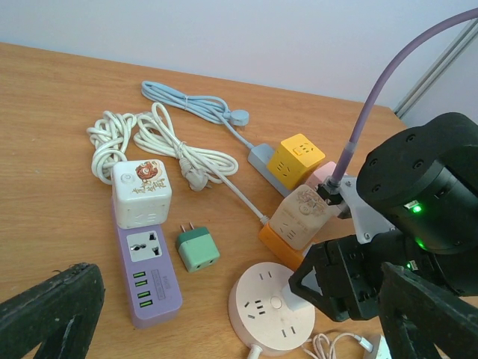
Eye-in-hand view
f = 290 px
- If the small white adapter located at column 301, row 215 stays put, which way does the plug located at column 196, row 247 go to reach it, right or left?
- Right
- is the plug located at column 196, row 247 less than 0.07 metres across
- Yes
